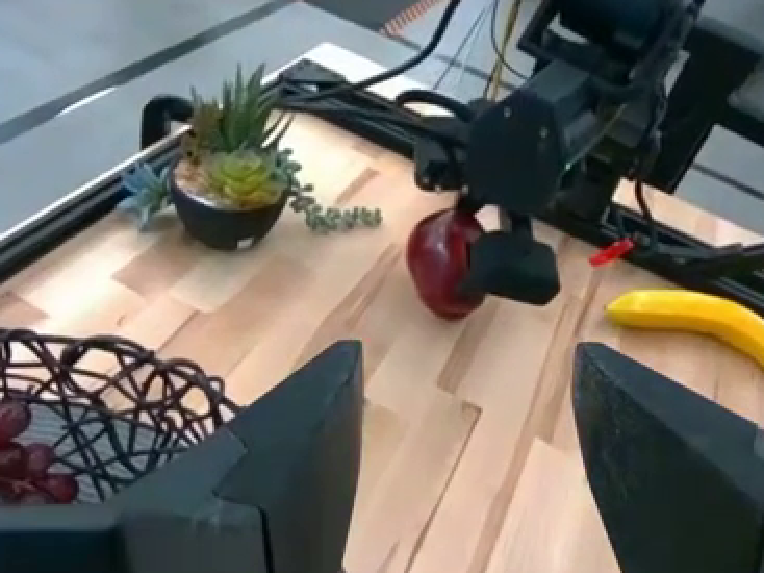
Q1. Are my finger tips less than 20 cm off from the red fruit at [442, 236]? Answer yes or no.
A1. No.

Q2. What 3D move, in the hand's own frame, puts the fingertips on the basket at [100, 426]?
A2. 19.2 cm left, 17.5 cm down, 23.8 cm forward.

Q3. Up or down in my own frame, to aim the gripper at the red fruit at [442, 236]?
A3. Down.

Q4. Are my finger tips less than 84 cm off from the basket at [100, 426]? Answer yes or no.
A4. Yes.

